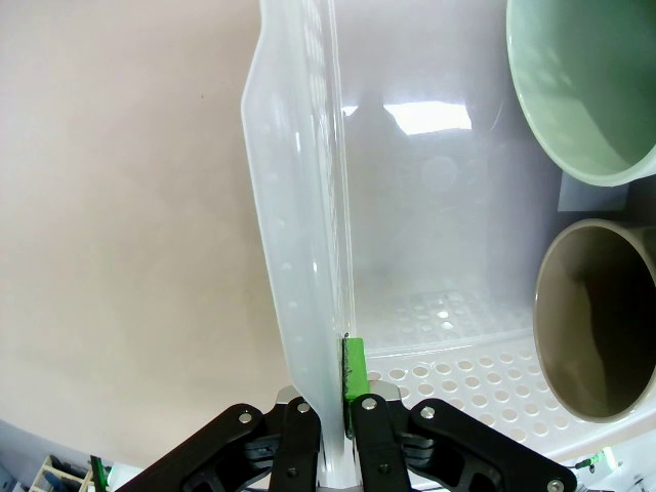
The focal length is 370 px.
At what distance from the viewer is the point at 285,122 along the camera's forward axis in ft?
0.224

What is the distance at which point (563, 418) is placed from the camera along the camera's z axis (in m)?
0.160

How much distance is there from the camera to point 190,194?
164 millimetres

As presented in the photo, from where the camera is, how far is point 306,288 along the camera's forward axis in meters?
0.080

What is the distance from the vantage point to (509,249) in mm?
172

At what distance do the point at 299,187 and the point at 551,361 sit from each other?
17.4 centimetres

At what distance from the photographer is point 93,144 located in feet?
0.498

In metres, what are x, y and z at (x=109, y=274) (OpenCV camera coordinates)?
(-0.124, 0.013, 0.185)

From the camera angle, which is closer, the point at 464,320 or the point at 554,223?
the point at 554,223

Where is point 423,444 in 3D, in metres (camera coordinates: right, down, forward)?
(0.026, 0.052, 0.089)

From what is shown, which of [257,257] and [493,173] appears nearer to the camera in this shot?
[493,173]

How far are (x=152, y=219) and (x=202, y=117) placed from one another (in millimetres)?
58

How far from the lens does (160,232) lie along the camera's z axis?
0.173m

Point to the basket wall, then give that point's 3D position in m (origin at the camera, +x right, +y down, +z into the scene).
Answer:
[298, 257], at (-0.006, 0.001, 0.077)

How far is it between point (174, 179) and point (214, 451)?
0.403ft

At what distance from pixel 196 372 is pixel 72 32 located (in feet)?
0.682

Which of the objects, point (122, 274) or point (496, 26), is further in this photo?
point (122, 274)

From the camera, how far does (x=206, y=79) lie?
140mm
